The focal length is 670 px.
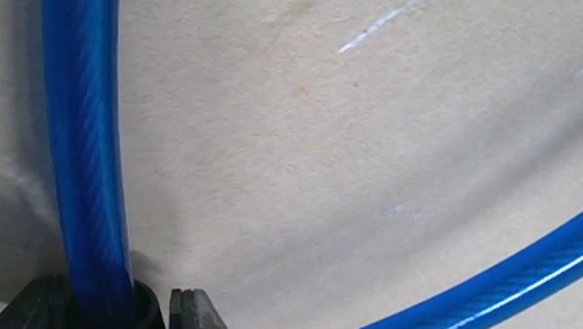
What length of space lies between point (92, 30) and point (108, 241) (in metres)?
0.038

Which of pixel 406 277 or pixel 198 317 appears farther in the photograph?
pixel 406 277

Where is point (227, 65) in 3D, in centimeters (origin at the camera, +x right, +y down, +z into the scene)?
(-1.3, -1.9, 13.2)

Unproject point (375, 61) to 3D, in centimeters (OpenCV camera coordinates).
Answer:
(1.7, -2.2, 15.1)

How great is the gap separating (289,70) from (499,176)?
0.086 metres

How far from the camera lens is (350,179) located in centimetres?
16.9

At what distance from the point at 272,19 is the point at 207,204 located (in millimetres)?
44

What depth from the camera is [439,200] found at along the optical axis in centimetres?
19.2

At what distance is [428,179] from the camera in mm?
185

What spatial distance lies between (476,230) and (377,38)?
8.6 cm

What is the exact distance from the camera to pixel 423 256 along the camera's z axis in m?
0.205

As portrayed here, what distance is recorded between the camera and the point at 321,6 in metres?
0.135

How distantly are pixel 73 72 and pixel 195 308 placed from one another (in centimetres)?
4.7

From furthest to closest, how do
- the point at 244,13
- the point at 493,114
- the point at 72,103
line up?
the point at 493,114
the point at 244,13
the point at 72,103

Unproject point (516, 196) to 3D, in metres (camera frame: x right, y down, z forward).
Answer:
(0.064, 0.010, 0.210)

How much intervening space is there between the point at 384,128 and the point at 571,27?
0.052m

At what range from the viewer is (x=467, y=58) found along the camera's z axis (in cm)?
16.5

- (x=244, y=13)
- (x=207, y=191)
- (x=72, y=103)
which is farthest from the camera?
(x=207, y=191)

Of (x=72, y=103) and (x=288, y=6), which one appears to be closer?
(x=72, y=103)

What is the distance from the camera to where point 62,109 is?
104mm

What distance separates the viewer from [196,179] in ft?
0.473

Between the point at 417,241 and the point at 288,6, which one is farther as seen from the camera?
the point at 417,241

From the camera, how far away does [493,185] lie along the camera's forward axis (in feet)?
0.659
